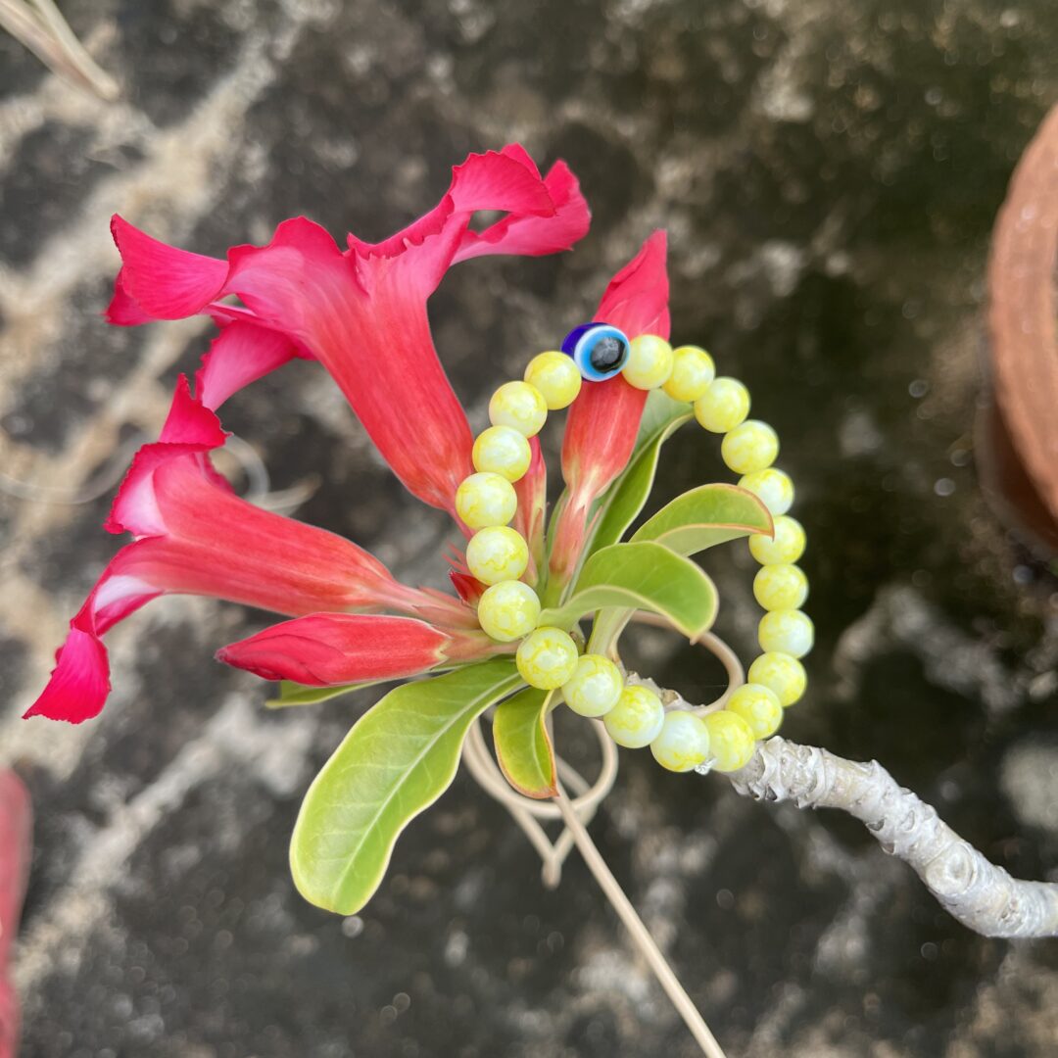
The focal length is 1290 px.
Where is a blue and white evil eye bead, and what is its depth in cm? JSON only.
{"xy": [597, 351], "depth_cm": 17.6}
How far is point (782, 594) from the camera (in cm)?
18.7
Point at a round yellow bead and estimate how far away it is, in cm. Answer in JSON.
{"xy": [635, 717], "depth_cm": 16.6}
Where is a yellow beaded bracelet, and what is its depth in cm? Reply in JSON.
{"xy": [553, 644], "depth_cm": 16.3}
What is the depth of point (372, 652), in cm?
16.9
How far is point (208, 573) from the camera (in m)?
0.17
